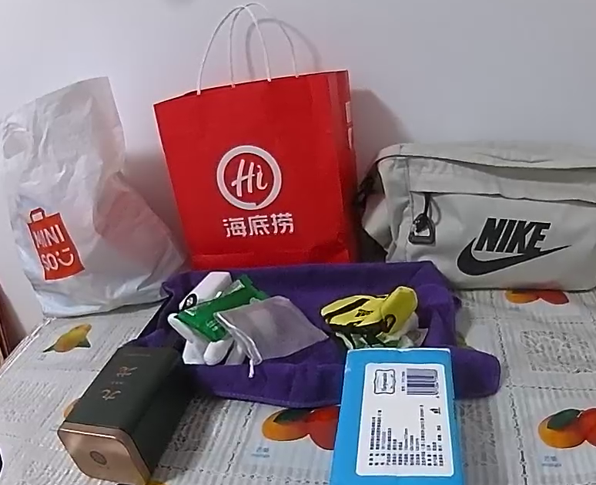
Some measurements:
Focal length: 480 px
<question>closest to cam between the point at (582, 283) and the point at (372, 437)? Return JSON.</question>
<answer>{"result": "point at (372, 437)"}</answer>
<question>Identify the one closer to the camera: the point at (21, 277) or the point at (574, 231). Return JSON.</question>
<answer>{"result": "point at (574, 231)"}</answer>
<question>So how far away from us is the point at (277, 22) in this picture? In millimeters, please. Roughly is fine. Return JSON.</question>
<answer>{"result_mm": 636}</answer>
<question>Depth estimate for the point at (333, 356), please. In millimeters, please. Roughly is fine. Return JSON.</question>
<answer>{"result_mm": 481}</answer>
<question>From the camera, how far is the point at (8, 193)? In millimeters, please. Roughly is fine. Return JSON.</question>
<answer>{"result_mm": 588}</answer>
